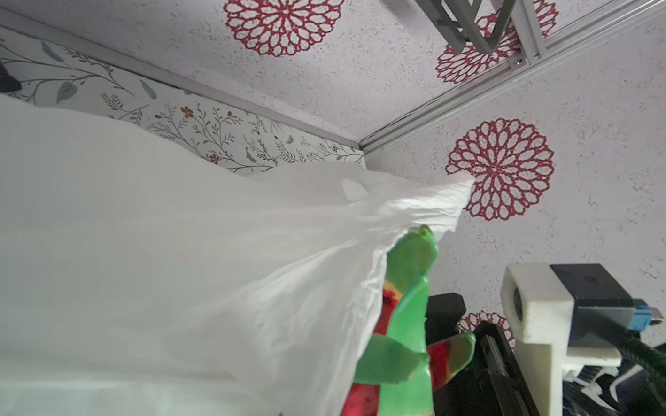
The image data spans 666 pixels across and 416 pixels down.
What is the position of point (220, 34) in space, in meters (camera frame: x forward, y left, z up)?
(0.458, 0.166, 0.238)

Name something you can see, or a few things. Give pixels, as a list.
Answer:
- red dragon fruit (399,362)

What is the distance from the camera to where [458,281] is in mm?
755

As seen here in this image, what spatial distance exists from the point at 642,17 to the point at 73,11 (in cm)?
88.7

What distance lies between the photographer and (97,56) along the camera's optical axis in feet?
1.279

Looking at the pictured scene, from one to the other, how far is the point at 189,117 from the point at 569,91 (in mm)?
712

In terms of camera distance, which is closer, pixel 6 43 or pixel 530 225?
pixel 6 43

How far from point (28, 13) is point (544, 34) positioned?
31.97 inches

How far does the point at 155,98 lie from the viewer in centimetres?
42.2

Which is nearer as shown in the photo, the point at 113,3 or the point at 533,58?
the point at 113,3

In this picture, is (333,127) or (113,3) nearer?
(113,3)

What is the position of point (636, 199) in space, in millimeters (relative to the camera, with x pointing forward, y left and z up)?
(575, -533, 14)

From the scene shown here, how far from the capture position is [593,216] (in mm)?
609

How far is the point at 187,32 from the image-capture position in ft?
1.440

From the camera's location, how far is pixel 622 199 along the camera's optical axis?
0.585 m

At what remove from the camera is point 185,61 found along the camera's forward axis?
0.476 meters

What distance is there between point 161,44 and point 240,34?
0.112 metres

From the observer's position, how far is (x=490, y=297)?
708 mm
